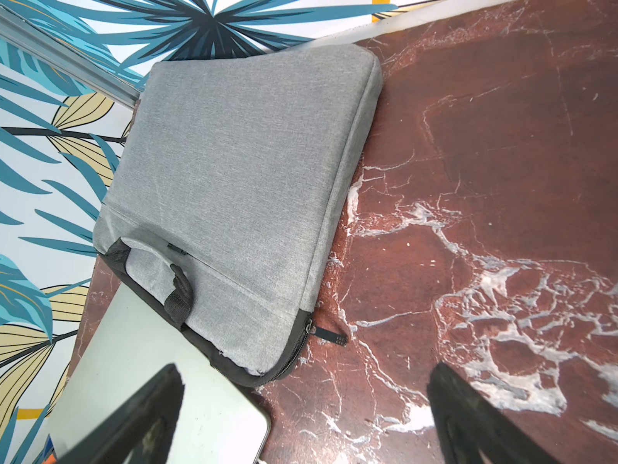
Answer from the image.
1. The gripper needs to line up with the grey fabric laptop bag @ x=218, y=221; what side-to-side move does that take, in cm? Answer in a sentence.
The lateral shift required before the jaws line up with the grey fabric laptop bag @ x=218, y=221 is 9.7 cm to the left.
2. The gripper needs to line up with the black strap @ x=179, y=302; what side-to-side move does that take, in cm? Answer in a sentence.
The lateral shift required before the jaws line up with the black strap @ x=179, y=302 is 13.1 cm to the left.
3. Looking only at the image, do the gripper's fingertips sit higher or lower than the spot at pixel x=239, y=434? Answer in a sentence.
In the image, the gripper's fingertips appear higher than the spot at pixel x=239, y=434.
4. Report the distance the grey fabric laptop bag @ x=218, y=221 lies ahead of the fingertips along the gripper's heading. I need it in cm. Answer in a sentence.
Looking down the gripper's axis, the fingertips are behind the grey fabric laptop bag @ x=218, y=221 by 19.8 cm.
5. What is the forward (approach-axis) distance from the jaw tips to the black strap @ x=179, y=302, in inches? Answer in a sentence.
The forward offset of the black strap @ x=179, y=302 from the gripper's fingertips along the gripper's axis is 5.8 in.
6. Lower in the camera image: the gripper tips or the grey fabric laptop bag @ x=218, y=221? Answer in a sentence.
In the camera image, the gripper tips appear lower than the grey fabric laptop bag @ x=218, y=221.
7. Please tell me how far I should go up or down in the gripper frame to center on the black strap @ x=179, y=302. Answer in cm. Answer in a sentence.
In gripper coordinates, the vertical correction needed to align with the black strap @ x=179, y=302 is 9.6 cm down.
